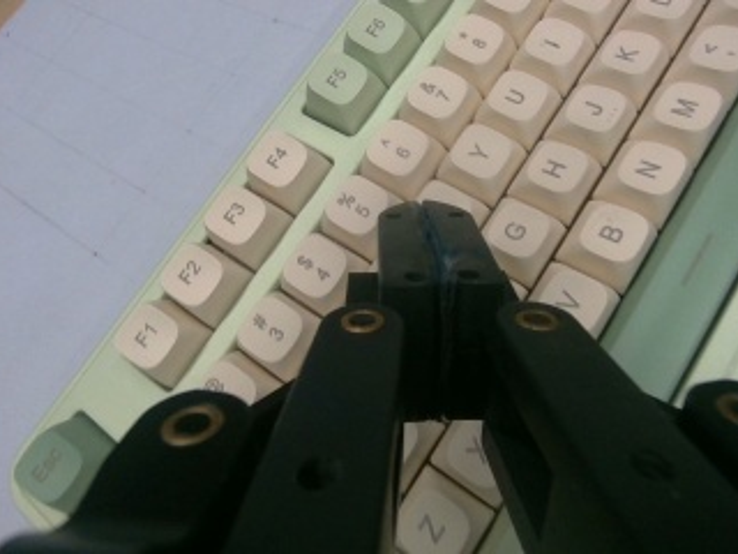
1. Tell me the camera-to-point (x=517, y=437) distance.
0.081 m
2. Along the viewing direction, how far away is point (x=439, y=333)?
0.090 m
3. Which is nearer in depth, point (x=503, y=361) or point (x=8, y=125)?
point (x=503, y=361)
